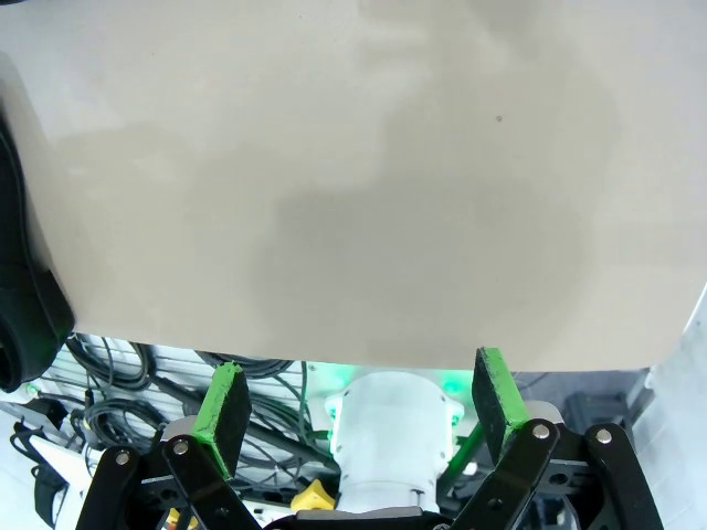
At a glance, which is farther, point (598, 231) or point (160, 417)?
point (160, 417)

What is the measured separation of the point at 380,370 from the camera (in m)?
0.487

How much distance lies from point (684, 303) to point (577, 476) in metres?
0.238

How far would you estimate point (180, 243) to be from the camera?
0.827 feet

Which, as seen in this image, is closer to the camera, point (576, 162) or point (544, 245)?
point (576, 162)

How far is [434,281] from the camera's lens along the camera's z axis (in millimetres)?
244

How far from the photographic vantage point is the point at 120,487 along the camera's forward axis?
0.075 meters

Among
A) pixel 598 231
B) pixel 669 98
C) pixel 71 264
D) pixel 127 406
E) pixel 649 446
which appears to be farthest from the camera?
pixel 649 446

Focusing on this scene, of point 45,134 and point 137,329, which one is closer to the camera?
point 45,134

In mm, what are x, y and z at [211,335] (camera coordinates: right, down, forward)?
(-112, 46, 298)

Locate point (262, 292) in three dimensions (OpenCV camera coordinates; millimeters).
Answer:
(-62, 11, 266)

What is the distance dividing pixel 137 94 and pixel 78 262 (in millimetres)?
160

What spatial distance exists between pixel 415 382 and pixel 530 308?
262 millimetres

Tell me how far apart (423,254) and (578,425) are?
1671mm

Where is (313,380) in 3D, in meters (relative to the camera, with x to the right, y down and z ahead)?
(-0.056, 0.142, 0.531)

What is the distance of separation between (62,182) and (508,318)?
13.14 inches

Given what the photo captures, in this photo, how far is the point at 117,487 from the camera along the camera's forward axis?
0.075 m

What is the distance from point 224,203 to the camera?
9.11 inches

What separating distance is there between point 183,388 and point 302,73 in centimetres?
54.1

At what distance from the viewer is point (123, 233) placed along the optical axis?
0.253 metres

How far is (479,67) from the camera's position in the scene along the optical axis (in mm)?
171

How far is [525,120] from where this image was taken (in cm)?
18.2

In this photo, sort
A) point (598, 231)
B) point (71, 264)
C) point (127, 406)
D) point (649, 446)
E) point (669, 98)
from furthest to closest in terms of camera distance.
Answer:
point (649, 446), point (127, 406), point (71, 264), point (598, 231), point (669, 98)
